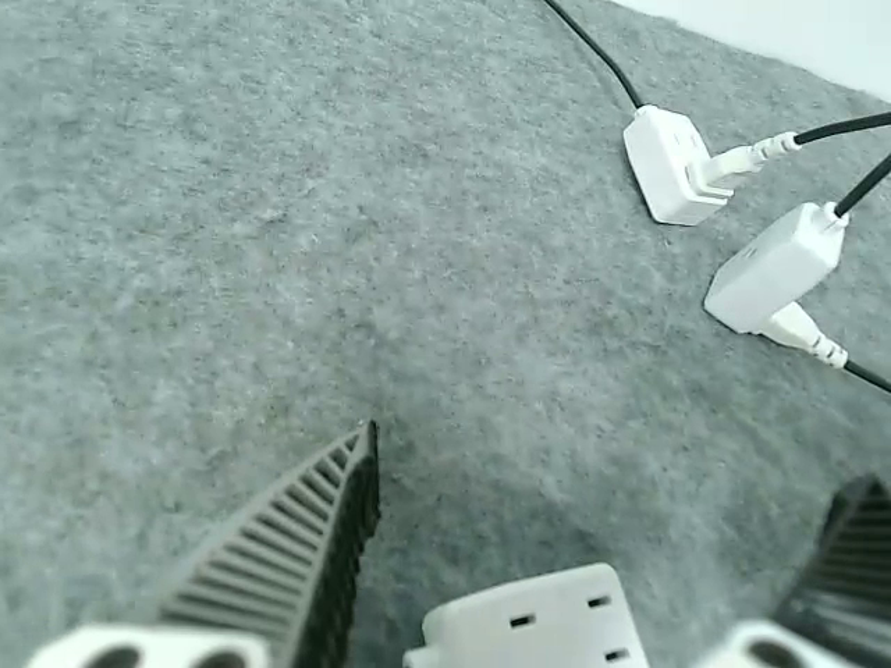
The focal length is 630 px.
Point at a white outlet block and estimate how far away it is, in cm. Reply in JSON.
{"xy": [538, 626], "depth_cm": 14.7}
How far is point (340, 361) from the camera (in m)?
0.186
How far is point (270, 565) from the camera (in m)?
0.087
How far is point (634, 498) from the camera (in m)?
0.197
